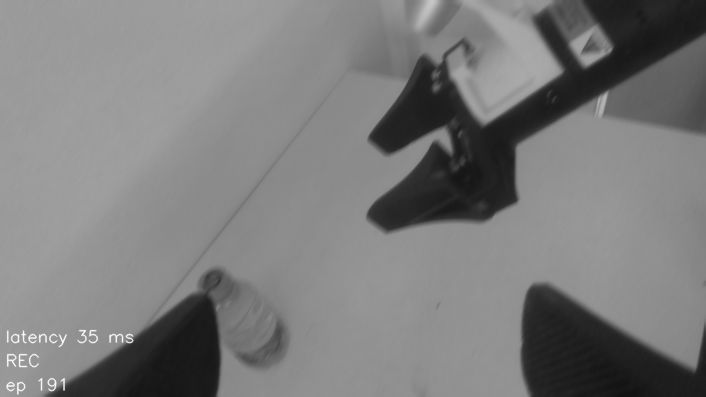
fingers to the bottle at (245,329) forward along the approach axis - 32.4cm
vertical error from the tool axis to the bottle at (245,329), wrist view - Down: 24.0cm
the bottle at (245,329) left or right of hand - Left
